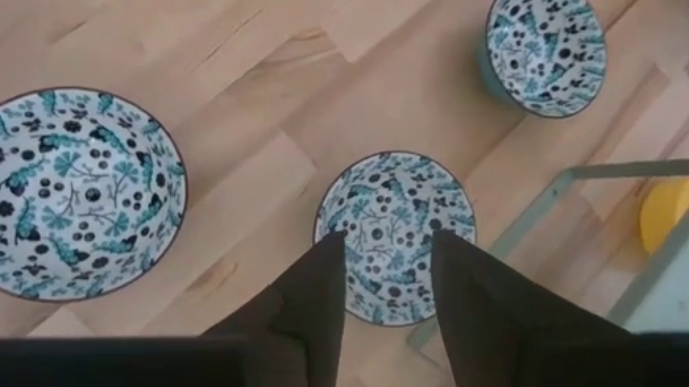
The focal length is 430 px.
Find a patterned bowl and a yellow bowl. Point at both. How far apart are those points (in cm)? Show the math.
Patterned bowl: pixel (62, 180), depth: about 27.3 cm
Yellow bowl: pixel (668, 200), depth: about 40.4 cm
Difference in the image plane: about 48.9 cm
Depth difference = 40.4 - 27.3 = 13.1 cm
Distance = sqrt(difference in the image plane^2 + depth difference^2) = sqrt(48.9^2 + 13.1^2) = 50.6 cm
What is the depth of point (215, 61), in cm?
31.7
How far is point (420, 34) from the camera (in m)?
0.37
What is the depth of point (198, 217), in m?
0.31
